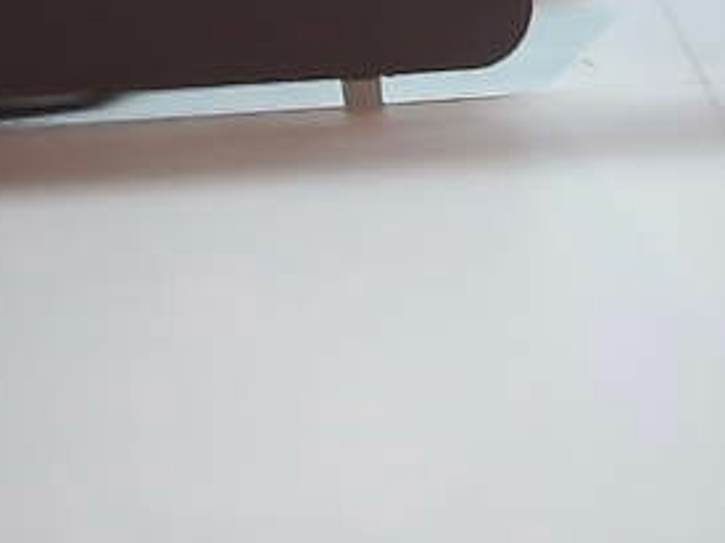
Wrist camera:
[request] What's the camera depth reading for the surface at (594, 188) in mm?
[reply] 592 millimeters.
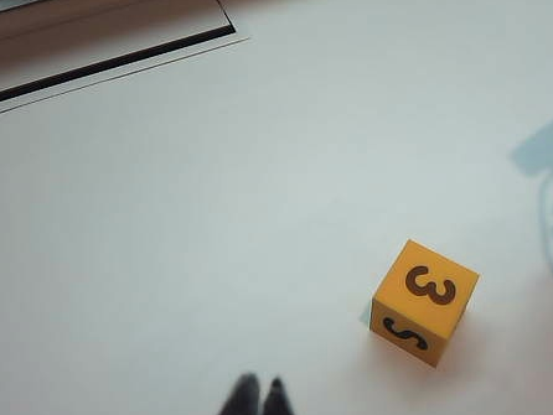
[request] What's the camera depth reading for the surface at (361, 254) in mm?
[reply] 428 millimeters.
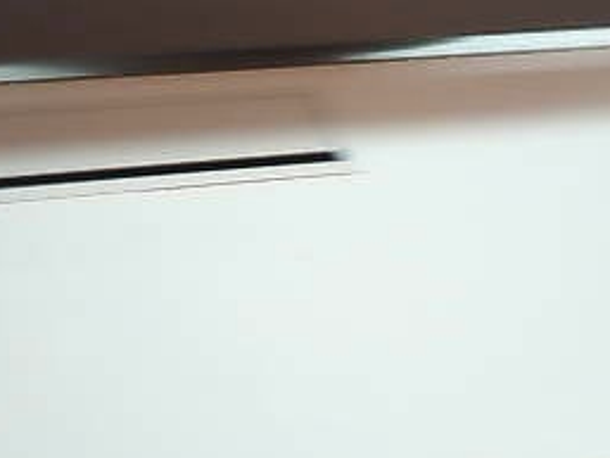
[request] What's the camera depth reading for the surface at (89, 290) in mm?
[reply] 585 millimeters.
